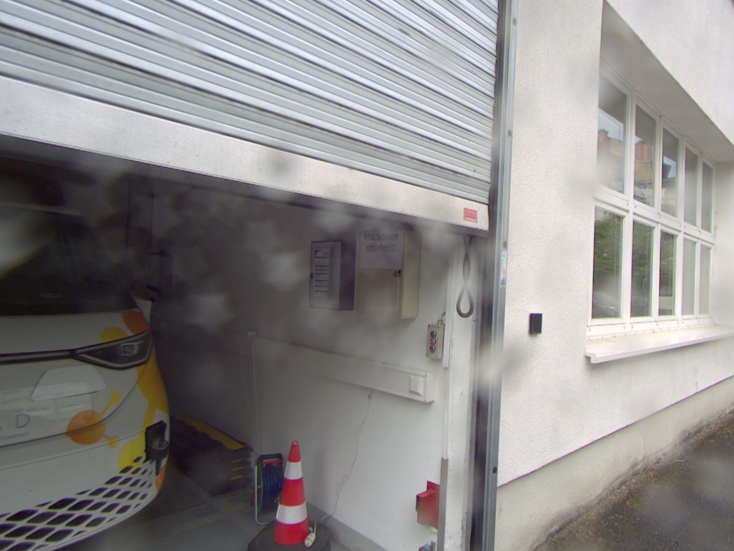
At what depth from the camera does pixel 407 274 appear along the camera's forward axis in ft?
7.87

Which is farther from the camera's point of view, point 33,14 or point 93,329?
point 93,329

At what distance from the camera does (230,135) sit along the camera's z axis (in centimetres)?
118

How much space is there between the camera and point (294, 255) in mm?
3152

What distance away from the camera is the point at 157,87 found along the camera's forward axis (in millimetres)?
1033

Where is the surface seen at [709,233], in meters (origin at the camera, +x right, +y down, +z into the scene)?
(4.61, -0.55, 6.35)

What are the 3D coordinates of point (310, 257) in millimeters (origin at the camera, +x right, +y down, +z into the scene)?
(-319, -98, 2830)

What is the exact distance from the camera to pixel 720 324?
6.22m

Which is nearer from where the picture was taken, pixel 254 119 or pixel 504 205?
pixel 254 119

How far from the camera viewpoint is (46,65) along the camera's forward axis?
111 cm

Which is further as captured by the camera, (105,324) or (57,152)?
(105,324)

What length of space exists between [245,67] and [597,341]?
3.27 m

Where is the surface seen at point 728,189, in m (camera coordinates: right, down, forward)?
(4.78, -1.10, 6.24)

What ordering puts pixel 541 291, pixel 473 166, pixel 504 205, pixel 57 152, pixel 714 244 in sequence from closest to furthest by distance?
pixel 57 152
pixel 473 166
pixel 504 205
pixel 541 291
pixel 714 244

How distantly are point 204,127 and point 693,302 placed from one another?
6501 mm

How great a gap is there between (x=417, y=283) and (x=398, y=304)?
136 millimetres

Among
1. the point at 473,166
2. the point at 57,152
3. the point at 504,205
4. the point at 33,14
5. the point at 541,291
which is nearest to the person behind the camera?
the point at 33,14

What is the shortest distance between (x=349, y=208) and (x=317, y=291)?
1.37 metres

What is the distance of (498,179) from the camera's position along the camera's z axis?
221 cm

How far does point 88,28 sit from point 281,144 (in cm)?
47

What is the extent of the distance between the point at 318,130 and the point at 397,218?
0.40 metres

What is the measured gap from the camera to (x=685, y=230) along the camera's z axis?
5.53 meters

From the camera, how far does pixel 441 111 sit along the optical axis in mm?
1927
